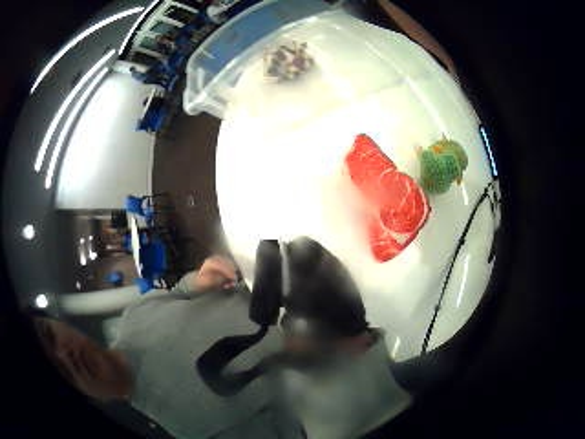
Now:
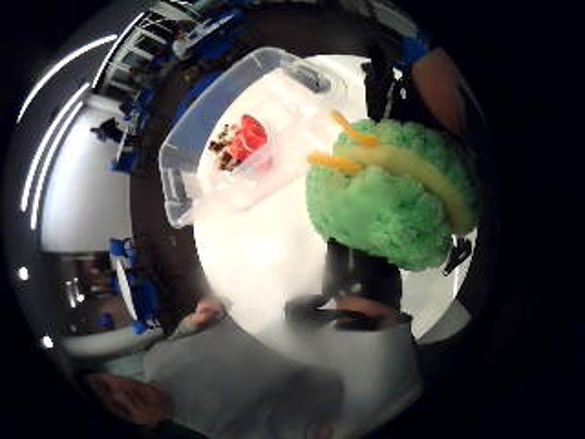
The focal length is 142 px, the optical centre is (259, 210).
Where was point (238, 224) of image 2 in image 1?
[283, 145]
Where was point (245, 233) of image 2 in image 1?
[293, 158]
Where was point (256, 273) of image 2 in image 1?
[301, 219]
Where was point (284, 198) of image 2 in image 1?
[356, 113]
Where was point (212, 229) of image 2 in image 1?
[243, 157]
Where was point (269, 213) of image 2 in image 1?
[334, 129]
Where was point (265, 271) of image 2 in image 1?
[317, 217]
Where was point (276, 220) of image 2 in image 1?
[345, 139]
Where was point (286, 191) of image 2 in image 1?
[358, 105]
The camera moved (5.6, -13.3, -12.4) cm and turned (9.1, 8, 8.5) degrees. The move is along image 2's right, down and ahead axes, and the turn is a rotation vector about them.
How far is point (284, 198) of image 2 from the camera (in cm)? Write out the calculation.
Same point in image 1: (356, 113)
Lens distortion: too large to triangulate
Estimated depth ≈ 36.3 cm
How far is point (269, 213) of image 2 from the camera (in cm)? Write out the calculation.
Same point in image 1: (334, 129)
Lens distortion: too large to triangulate
Estimated depth ≈ 38.0 cm
